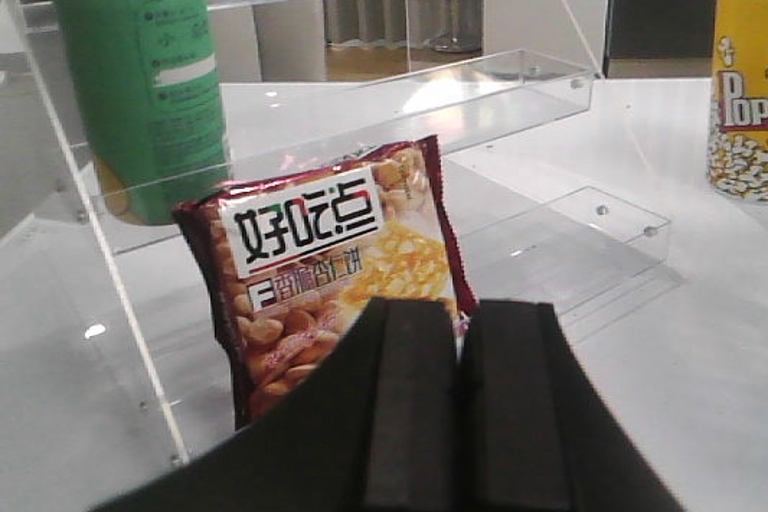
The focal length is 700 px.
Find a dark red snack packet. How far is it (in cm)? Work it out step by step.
Pixel: (332, 266)
Opposite edges: (212, 312), (457, 241)
Apparent span = √((457 − 212)² + (312 − 241)²) = 255 px
Real span ≈ 14.0 cm
Distance = focal length × real span ÷ apparent span = 700 × 14.0 ÷ 255 = 38.4 cm
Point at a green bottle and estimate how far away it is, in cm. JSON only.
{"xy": [136, 49], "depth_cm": 31.5}
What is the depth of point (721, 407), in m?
0.380
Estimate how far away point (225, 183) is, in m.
0.348
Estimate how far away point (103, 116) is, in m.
0.329
